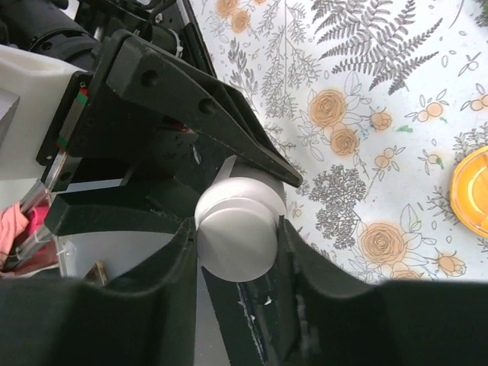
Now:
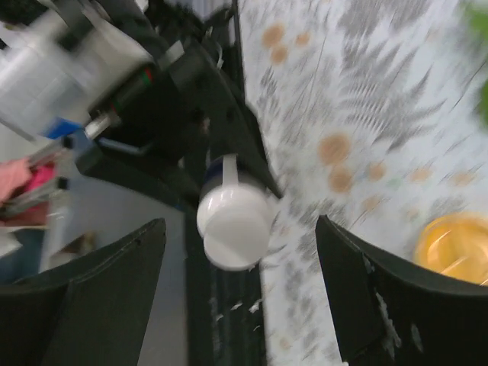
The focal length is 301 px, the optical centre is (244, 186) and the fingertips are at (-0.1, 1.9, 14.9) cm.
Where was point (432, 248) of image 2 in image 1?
[471, 187]
